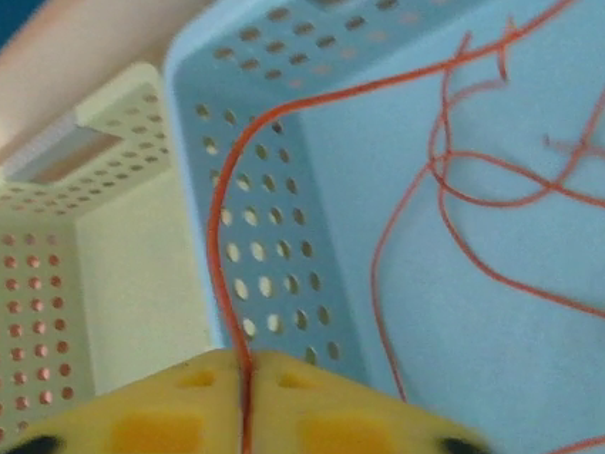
How distant is the blue basket at (x=272, y=221) from the gripper fingertips? I need it in m. -> 0.147
